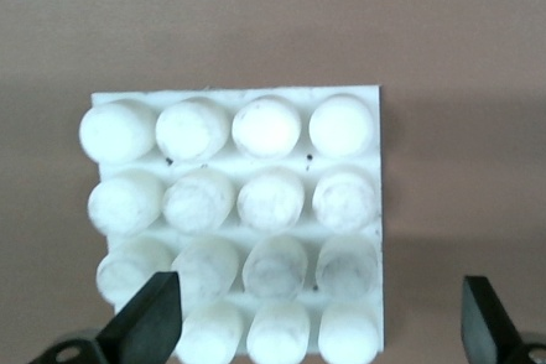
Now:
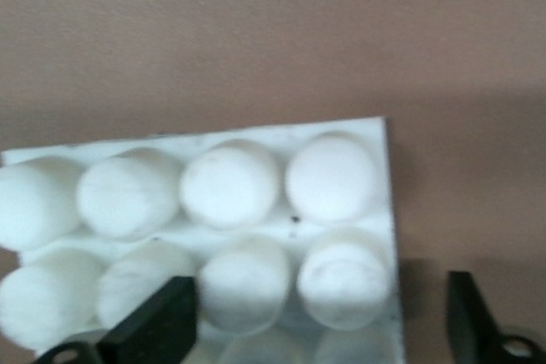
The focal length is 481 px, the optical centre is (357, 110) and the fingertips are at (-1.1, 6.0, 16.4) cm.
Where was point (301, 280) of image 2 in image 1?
[315, 196]
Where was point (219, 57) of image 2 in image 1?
[258, 30]
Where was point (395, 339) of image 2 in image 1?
[378, 247]
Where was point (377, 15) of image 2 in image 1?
[378, 6]
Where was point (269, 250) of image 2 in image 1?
[291, 177]
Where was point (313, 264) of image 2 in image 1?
[324, 186]
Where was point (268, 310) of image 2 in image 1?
[289, 217]
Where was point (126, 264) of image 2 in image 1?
[189, 179]
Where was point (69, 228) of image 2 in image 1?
[145, 152]
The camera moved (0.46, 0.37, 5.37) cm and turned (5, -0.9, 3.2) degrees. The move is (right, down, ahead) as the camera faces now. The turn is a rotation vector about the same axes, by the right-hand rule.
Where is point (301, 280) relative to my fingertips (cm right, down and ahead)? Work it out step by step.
Same point in image 1: (315, 196)
Lens distortion: small
Without the rotation = (315, 196) rotated by (-5, 0.9, -3.2) degrees = (328, 242)
Parallax in y = 242 − 280 = -38 px
Pixels from centre = 242 − 110 = 132 px
Depth = (focal length × move down − pixels from centre × move ahead) ÷ parallax = (481 × 0.37 − 132 × 5.37) ÷ (-38) = (177.97 − 708.84) ÷ (-38) = -530.87 ÷ (-38) = 14.0 cm
Right of the camera = (x − centre x) × depth ÷ focal length = (301 − 357) × 14.0 ÷ 481 = -1.6 cm
Down from the camera = (y − centre y) × depth ÷ focal length = (280 − 110) × 14.0 ÷ 481 = 4.9 cm
Offset = (right, down, depth) − fingertips = (-1.6, 4.9, 14.0) − (-1.1, 6.0, 16.4) = (-0.5, -1.1, -2.4) cm
Between the fingers? maybe
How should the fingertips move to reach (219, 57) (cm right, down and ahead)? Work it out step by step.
Same point in image 1: (258, 30)
Lens distortion: small
Without the rotation = (258, 30) rotated by (-5, 0.9, -3.2) degrees = (264, 78)
Parallax in x = 264 − 219 = 45 px
Pixels from centre = 264 − 357 = -93 px
Depth = (focal length × move right − pixels from centre × move ahead) ÷ parallax = (481 × 0.46 − (-93) × 5.37) ÷ 45 = (221.26 − (-499.41)) ÷ 45 = 720.67 ÷ 45 = 16.0 cm
Right of the camera = (x − centre x) × depth ÷ focal length = (219 − 357) × 16.0 ÷ 481 = -4.6 cm
Down from the camera = (y − centre y) × depth ÷ focal length = (57 − 110) × 16.0 ÷ 481 = -1.8 cm
Offset = (right, down, depth) − fingertips = (-4.6, -1.8, 16.0) − (-1.1, 6.0, 16.4) = (-3.5, -7.8, -0.4) cm
Between the fingers? no
